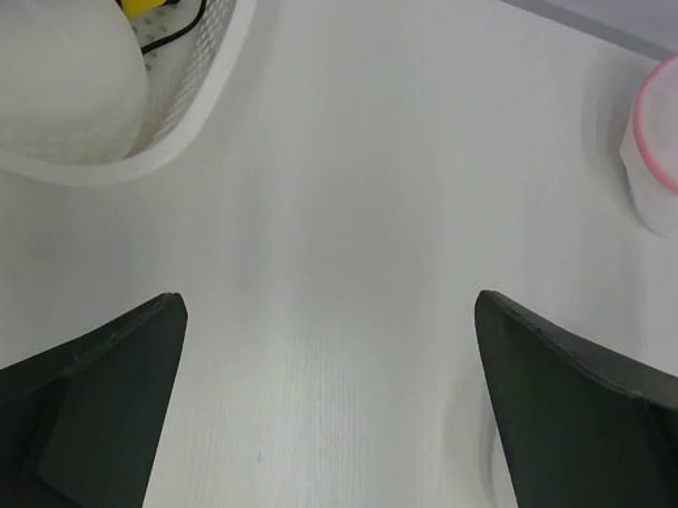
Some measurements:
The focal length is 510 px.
Which has the lower depth value, the point at (578, 486) or the point at (33, 127)?
A: the point at (33, 127)
B: the point at (578, 486)
Answer: B
From where this photo was taken, how far away is the point at (460, 146)?
A: 46.6 cm
B: 92.9 cm
Answer: A
Is the point at (583, 67) in front of the point at (348, 412), as seen from the camera?
A: Yes
B: No
Answer: B
Camera-wise, the point at (540, 104) or the point at (221, 452), which is closer?
A: the point at (221, 452)
B: the point at (540, 104)
Answer: A
